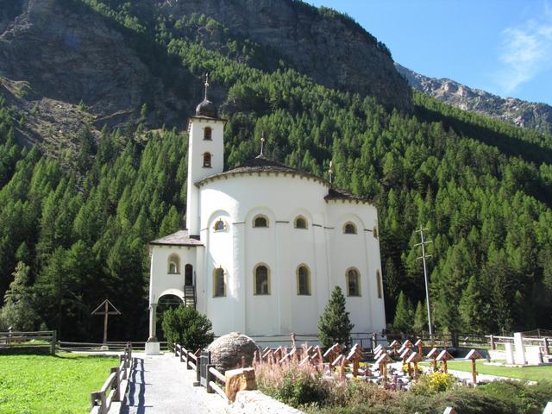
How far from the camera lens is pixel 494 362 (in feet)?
76.5

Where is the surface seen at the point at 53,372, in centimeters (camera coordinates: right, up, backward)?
(-823, -610, -1908)

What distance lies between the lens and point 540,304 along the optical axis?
6359cm

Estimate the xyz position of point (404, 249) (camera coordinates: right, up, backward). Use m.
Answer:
(19.76, -6.54, -79.19)

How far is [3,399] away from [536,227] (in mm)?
81081

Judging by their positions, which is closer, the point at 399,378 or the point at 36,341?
the point at 399,378

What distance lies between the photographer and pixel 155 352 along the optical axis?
98.8ft

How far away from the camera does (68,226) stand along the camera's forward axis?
231 ft

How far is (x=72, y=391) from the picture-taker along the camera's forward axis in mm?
14258

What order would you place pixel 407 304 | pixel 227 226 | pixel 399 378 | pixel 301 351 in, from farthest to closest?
pixel 407 304, pixel 227 226, pixel 301 351, pixel 399 378

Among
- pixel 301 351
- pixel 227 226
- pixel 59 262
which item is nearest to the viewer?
pixel 301 351

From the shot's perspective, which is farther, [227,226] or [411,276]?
[411,276]

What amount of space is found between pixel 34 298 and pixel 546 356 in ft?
158

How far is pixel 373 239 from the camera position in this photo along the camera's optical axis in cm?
3591

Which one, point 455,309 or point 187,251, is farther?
point 455,309

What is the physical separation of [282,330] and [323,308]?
10.5 ft

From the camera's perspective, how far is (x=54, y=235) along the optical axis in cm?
6638

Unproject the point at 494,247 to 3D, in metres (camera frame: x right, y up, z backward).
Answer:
(31.71, -5.82, -74.94)

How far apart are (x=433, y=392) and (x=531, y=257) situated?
210ft

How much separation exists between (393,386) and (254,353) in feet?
20.6

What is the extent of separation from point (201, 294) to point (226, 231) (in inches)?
176

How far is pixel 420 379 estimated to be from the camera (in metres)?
14.5

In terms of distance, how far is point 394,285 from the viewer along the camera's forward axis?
239 ft
